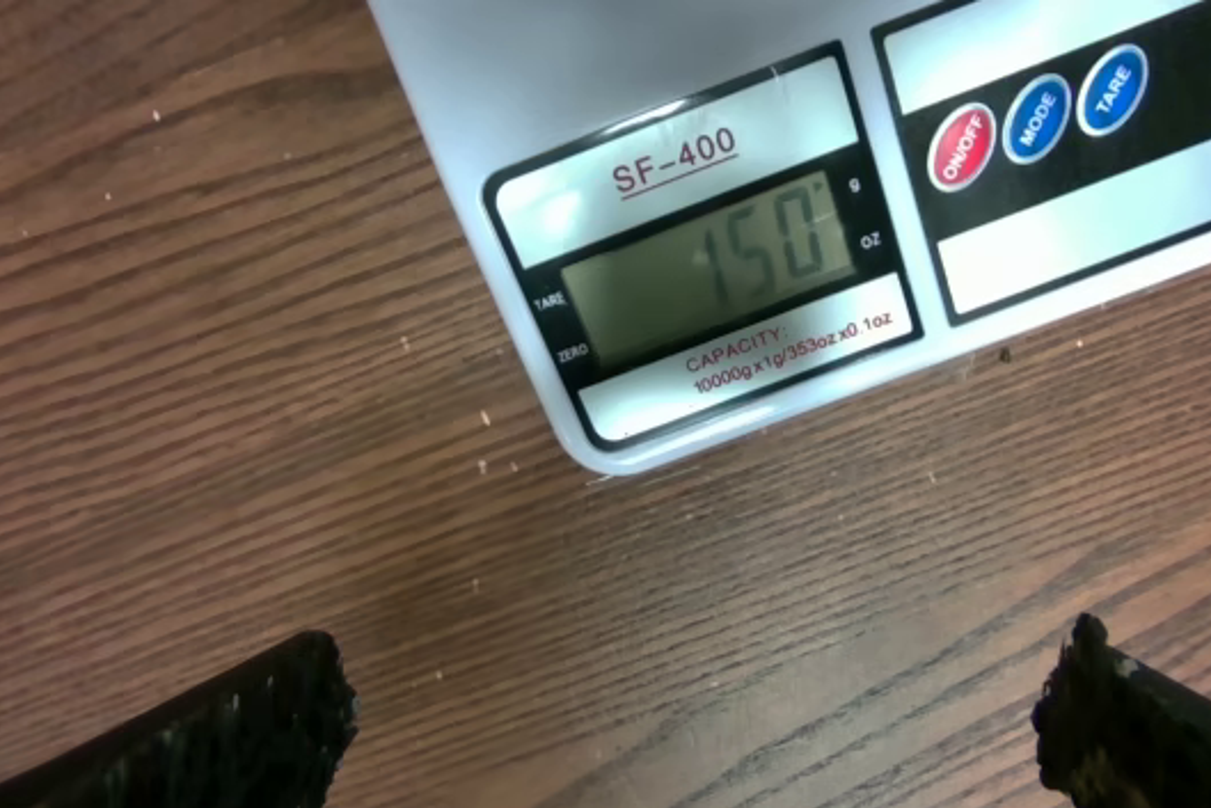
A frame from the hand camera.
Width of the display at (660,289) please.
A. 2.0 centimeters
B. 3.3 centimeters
A. 2.0 centimeters

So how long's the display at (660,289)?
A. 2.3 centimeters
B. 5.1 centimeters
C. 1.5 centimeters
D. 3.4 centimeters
B. 5.1 centimeters

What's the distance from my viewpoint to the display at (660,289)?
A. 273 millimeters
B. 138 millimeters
B. 138 millimeters

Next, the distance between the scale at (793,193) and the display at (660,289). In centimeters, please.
3.0 centimeters

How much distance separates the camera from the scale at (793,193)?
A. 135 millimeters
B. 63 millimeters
A. 135 millimeters

